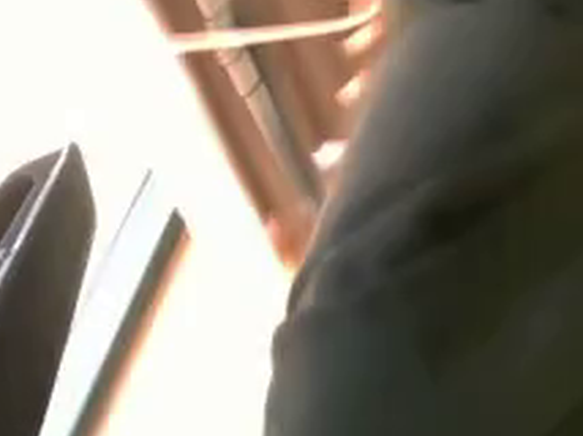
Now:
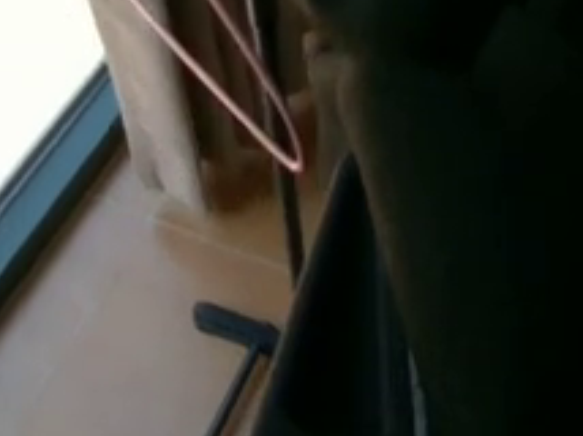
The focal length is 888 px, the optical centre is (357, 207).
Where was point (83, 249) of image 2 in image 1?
[168, 331]
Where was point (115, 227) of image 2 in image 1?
[194, 304]
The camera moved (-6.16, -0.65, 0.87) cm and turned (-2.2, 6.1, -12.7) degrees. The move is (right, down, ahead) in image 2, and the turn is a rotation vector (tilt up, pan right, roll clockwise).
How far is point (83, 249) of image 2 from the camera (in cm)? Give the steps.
Match in image 1: (168, 331)
Lens distortion: small
Corrected for the turn = (168, 331) rotated by (2.2, -6.1, 12.7) degrees = (48, 244)
Parallax in x = 48 - 83 = -35 px
Pixels from centre = 48 - 357 = -309 px
Depth = (focal length * move right - pixels from centre * move ahead) / parallax = (888 * (-6.16) - (-309) * 0.87) / (-35) = (-5470.08 - (-268.83)) / (-35) = -5201.25 / (-35) = 148.6 cm
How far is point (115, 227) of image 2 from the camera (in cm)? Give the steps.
Match in image 1: (194, 304)
Lens distortion: small
Corrected for the turn = (194, 304) rotated by (2.2, -6.1, 12.7) degrees = (81, 222)
Parallax in x = 81 - 115 = -34 px
Pixels from centre = 81 - 357 = -276 px
Depth = (focal length * move right - pixels from centre * move ahead) / parallax = (888 * (-6.16) - (-276) * 0.87) / (-34) = (-5470.08 - (-240.12)) / (-34) = -5229.96 / (-34) = 153.8 cm
